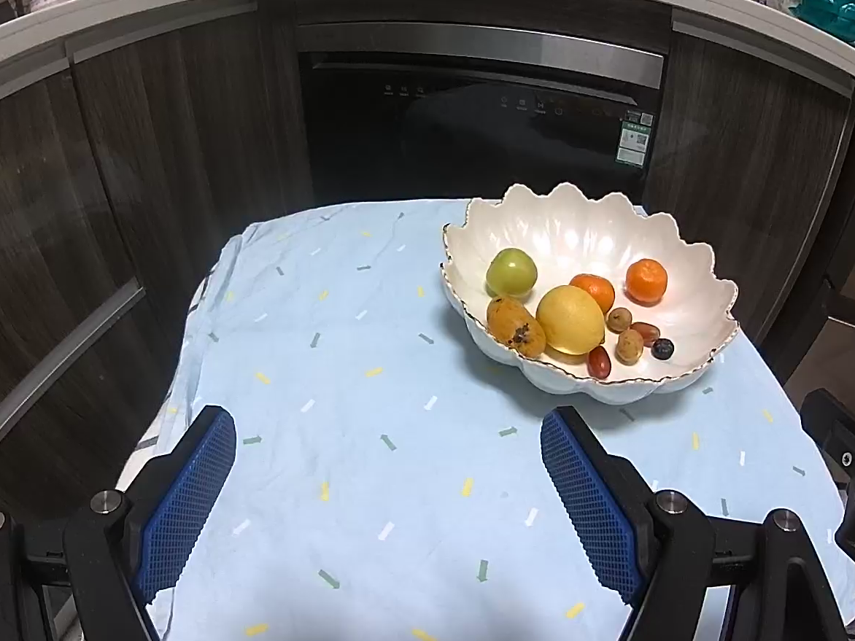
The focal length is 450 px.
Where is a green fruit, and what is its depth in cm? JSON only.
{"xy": [512, 273], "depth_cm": 39.5}
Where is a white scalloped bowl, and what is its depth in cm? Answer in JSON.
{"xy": [565, 231], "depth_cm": 46.7}
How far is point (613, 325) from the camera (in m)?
0.373
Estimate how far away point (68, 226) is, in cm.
44.2
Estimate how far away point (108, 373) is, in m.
0.548
